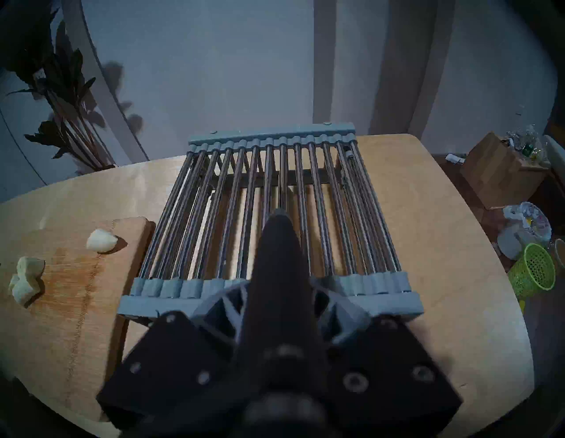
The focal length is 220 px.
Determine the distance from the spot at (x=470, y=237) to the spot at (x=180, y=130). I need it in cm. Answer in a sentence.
The 3D distance between the spot at (x=470, y=237) and the spot at (x=180, y=130) comes to 171.1 cm.
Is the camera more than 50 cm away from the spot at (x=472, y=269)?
No
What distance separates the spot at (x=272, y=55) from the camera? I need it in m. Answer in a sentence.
The spot at (x=272, y=55) appears at a camera distance of 1.021 m.
